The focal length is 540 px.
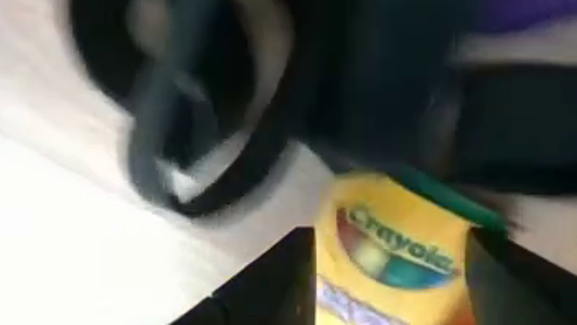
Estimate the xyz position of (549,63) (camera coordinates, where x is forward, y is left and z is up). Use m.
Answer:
(0.092, -0.047, 0.018)

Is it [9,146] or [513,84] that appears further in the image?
[9,146]

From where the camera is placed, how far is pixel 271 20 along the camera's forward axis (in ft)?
0.342

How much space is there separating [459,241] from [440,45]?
41 millimetres

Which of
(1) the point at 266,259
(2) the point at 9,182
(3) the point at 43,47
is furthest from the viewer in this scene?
(2) the point at 9,182

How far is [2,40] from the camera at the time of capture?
143 millimetres

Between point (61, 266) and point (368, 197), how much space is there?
4.22 inches

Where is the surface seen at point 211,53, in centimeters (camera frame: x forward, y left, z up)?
(9.8, 1.3, 2.0)

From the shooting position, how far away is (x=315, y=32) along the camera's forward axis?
0.090m

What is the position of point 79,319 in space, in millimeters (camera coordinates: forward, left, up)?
(176, 65, -49)

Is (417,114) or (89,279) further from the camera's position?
(89,279)

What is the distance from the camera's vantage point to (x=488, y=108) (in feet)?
0.299

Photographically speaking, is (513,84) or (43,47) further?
(43,47)

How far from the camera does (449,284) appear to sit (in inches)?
4.28

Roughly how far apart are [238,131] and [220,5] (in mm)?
23

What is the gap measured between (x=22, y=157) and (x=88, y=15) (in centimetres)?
6.7

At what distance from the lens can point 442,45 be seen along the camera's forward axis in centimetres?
8.7

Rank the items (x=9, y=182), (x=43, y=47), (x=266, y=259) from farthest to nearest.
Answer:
(x=9, y=182)
(x=43, y=47)
(x=266, y=259)

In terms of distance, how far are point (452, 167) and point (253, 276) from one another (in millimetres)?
41

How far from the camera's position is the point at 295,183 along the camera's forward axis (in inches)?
5.03

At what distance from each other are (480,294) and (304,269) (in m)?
0.033

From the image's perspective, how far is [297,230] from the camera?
0.335 ft

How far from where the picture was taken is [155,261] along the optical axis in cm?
15.4
